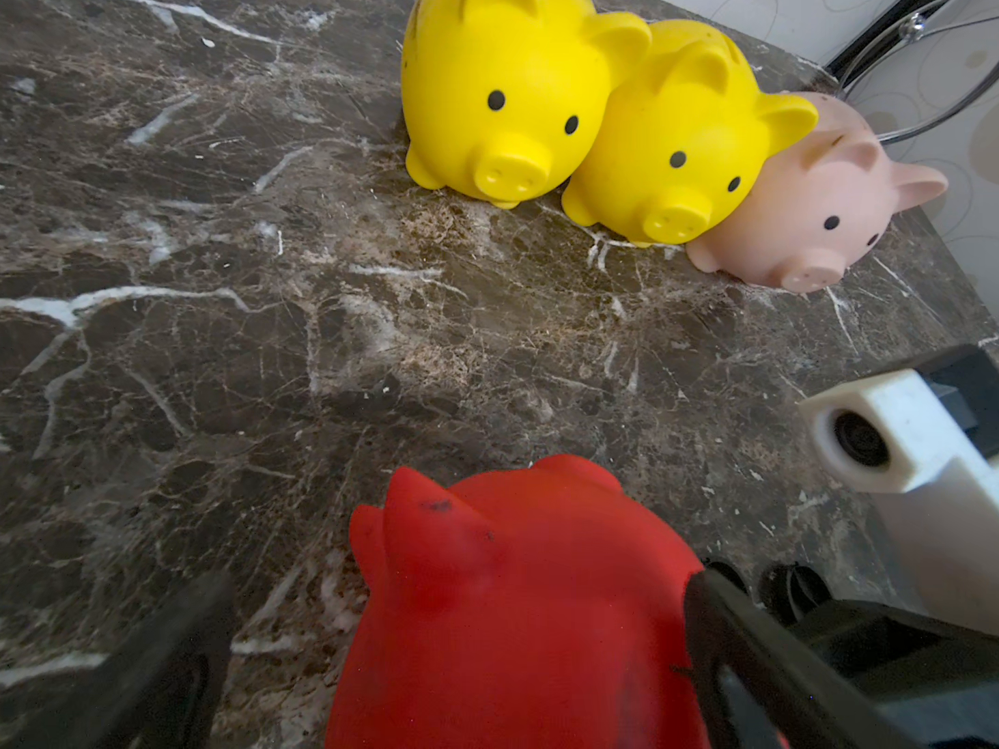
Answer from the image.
Centering the tool tip on the yellow pig @ (513, 61) calls for a sideways translation of 2 centimeters to the right.
Relative to the gripper, the pale pink piggy bank is on the right.
The forward distance from the fingertips along the gripper's axis to the pale pink piggy bank is 19 centimeters.
Seen from the camera, the yellow pig @ (513, 61) lies at a depth of 19 centimeters.
In the gripper's camera frame, the direction toward the pale pink piggy bank is up.
